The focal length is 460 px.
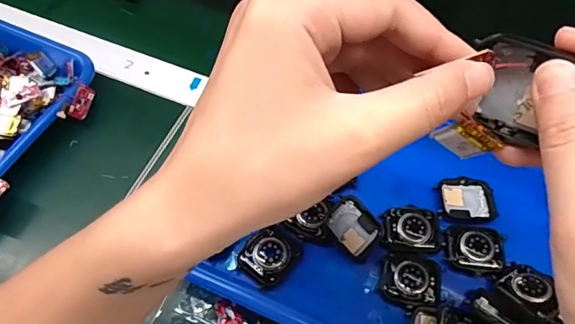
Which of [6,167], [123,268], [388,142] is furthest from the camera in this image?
[6,167]

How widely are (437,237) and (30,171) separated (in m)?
0.336

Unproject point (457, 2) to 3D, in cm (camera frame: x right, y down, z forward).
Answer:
(40.0, -37.6, 108.9)

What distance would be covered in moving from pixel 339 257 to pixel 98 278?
20.4 cm

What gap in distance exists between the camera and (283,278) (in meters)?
0.335

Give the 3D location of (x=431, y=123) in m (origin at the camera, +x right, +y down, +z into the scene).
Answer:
(0.046, -0.012, 0.148)

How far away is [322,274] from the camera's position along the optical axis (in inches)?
13.38

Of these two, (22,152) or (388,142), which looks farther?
(22,152)

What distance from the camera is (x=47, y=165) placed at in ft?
1.310

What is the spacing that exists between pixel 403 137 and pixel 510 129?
6.5 cm

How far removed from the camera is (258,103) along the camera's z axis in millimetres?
139

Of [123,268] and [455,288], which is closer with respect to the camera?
[123,268]

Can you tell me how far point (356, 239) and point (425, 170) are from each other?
85mm

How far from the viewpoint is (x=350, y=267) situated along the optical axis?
0.343 meters

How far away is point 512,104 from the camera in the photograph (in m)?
0.184

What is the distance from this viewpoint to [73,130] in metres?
0.410

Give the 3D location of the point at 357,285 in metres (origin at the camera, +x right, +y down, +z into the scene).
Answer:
(0.051, 0.091, 0.338)

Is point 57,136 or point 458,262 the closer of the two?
point 458,262

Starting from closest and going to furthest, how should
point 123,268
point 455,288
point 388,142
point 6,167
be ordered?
point 388,142, point 123,268, point 455,288, point 6,167

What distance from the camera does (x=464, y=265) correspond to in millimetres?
340

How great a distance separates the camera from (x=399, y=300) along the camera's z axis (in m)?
0.320

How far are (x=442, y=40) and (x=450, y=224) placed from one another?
0.228m

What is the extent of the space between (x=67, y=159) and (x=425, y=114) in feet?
1.176
